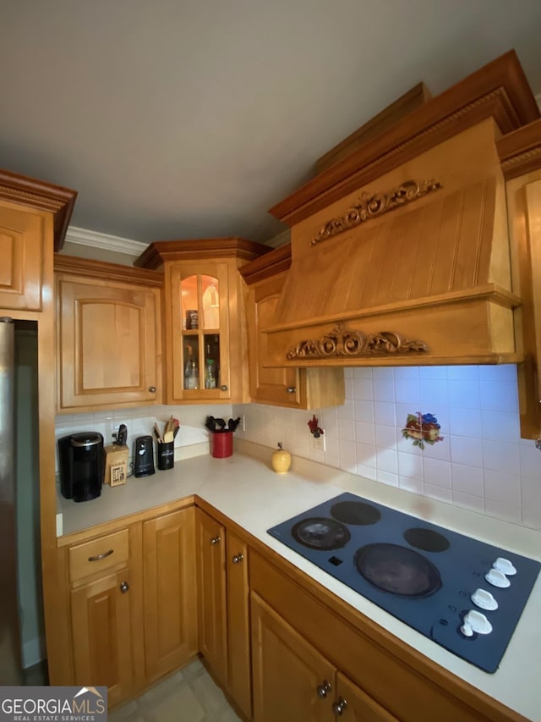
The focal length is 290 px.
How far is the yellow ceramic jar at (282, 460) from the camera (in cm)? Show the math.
Edges: (280, 442), (280, 474)
Actual span ≈ 18.8 cm
Span in pixels = 474 − 442 = 32 px
Distance from the camera = focal length × actual span ÷ span in pixels = 290 × 18.8 ÷ 32 = 170.4 cm
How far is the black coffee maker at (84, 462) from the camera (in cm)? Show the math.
Edges: (81, 432), (81, 502)
Actual span ≈ 34.0 cm
Span in pixels = 502 − 432 = 70 px
Distance from the camera = focal length × actual span ÷ span in pixels = 290 × 34.0 ÷ 70 = 140.9 cm
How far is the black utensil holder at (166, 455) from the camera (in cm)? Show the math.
Edges: (165, 442), (165, 470)
Actual span ≈ 17.8 cm
Span in pixels = 470 − 442 = 28 px
Distance from the camera = focal length × actual span ÷ span in pixels = 290 × 17.8 ÷ 28 = 184.4 cm
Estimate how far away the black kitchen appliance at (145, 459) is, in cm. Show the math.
Edges: (144, 435), (143, 477)
Actual span ≈ 24.4 cm
Span in pixels = √((144 − 143)² + (477 − 435)²) = 42 px
Distance from the camera = focal length × actual span ÷ span in pixels = 290 × 24.4 ÷ 42 = 168.5 cm
